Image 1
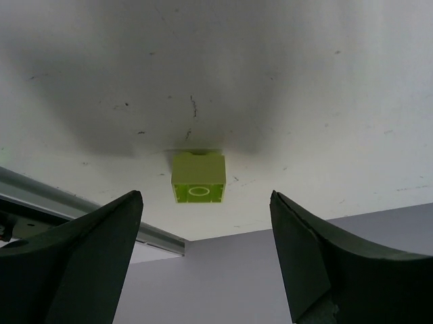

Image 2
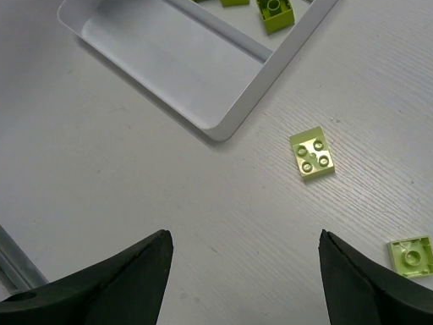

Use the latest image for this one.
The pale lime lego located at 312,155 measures 31 mm across.
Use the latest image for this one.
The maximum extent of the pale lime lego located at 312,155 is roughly 46 mm.
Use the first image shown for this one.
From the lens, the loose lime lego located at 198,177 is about 155 mm away.
